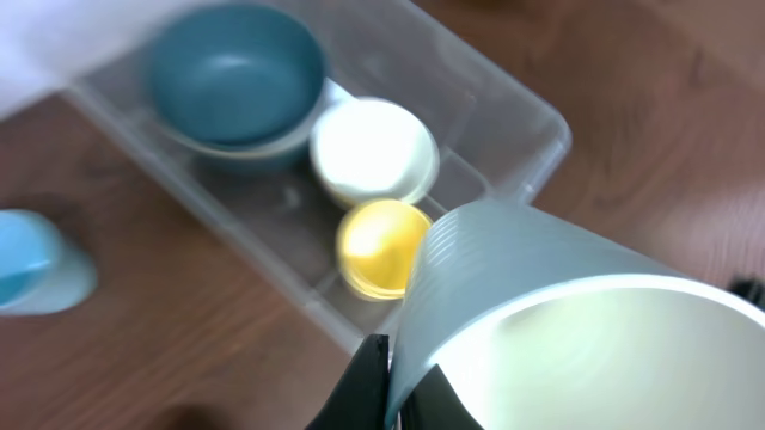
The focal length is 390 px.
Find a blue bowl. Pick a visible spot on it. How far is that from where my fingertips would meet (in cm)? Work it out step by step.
Where the fingertips would meet: at (380, 353), depth ~ 9.5 cm
Blue bowl: at (237, 66), depth ~ 41.6 cm
Ahead = object depth - fingertip depth = 41.6 - 9.5 = 32.1 cm
Right of the fingertips ~ -15.8 cm
Down from the fingertips ~ -19.5 cm
Total distance = sqrt(ahead**2 + right**2 + down**2) = sqrt(32.1**2 + (-15.8)**2 + (-19.5)**2) = 40.7 cm
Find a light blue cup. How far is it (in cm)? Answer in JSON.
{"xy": [46, 268], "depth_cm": 28.3}
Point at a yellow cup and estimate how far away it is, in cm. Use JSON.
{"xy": [384, 227], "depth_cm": 33.7}
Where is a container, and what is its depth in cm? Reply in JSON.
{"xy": [402, 61], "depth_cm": 52.5}
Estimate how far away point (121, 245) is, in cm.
37.7
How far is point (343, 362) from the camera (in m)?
0.38
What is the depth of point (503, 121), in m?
0.45
